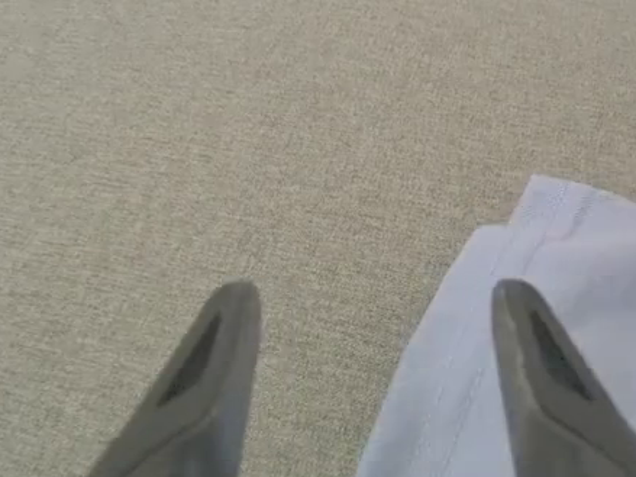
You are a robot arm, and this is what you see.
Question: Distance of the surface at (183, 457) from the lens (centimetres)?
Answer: 8.0 centimetres

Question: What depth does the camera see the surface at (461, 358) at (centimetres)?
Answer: 19.0 centimetres

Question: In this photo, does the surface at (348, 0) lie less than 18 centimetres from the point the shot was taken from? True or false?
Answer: false

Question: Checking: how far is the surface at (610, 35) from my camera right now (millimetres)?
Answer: 299 millimetres

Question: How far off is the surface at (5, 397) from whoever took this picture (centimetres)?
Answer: 20.1 centimetres

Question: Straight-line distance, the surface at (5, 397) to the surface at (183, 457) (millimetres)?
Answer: 141 millimetres

